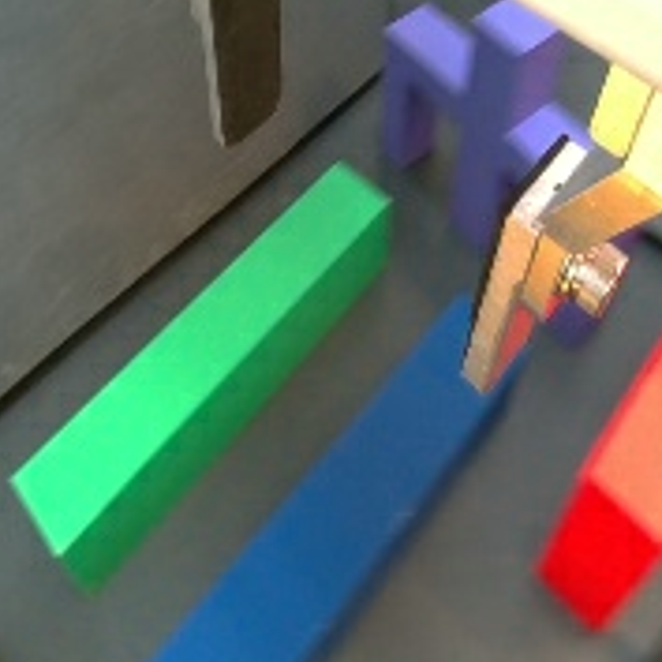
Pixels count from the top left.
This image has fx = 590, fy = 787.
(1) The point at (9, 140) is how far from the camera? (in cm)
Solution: The point at (9, 140) sits about 28.7 cm away.
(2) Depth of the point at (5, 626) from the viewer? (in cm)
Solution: The point at (5, 626) sits about 24.2 cm away.
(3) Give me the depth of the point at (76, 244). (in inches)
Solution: The point at (76, 244) sits about 11.9 in away.
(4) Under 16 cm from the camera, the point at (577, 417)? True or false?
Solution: False
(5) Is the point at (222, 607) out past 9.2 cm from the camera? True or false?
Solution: True
